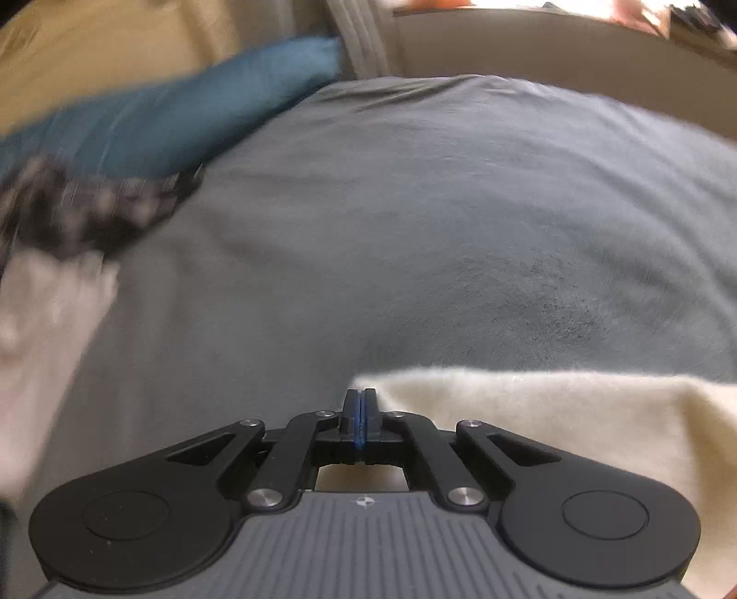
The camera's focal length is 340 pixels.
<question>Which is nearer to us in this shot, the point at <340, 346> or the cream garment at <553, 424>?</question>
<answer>The cream garment at <553, 424></answer>
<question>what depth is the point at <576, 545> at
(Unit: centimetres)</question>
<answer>4.1 cm</answer>
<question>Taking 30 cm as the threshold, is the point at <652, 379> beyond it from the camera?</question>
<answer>No</answer>
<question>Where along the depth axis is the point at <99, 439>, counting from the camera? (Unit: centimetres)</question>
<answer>18.1 cm</answer>
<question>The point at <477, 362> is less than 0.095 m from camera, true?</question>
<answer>No</answer>
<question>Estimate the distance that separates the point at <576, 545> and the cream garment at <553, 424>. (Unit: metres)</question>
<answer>0.084 m</answer>
